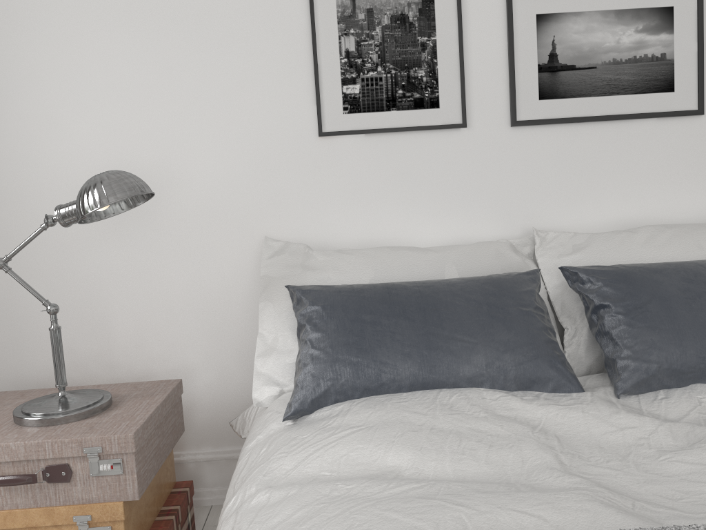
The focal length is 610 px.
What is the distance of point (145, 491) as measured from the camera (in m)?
1.82

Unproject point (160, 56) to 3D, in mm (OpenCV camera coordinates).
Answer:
(-691, -750, 2199)

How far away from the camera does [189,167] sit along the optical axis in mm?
2242

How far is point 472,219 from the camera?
2.29m

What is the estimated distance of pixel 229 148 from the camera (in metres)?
2.24

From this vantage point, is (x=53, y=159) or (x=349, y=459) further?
(x=53, y=159)

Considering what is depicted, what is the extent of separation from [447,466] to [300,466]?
34cm

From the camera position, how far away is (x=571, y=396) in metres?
1.62

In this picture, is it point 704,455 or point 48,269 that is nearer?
point 704,455

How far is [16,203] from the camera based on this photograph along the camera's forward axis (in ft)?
7.33

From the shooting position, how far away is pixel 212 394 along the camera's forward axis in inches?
91.6

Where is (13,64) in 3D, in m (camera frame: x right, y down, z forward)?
(-1.21, -0.72, 2.19)

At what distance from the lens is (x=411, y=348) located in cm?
166

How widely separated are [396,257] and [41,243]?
131 cm

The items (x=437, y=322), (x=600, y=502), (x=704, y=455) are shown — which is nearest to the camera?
(x=600, y=502)

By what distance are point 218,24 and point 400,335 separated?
52.1 inches

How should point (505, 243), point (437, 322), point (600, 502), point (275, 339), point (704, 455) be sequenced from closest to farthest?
point (600, 502) < point (704, 455) < point (437, 322) < point (275, 339) < point (505, 243)

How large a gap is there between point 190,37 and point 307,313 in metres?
1.13

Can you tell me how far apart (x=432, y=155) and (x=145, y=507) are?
1512 mm

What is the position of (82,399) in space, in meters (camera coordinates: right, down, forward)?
(-0.80, 0.40, 1.82)

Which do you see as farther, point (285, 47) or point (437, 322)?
point (285, 47)

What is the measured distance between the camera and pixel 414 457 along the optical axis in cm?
136

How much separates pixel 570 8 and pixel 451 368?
1.44 metres
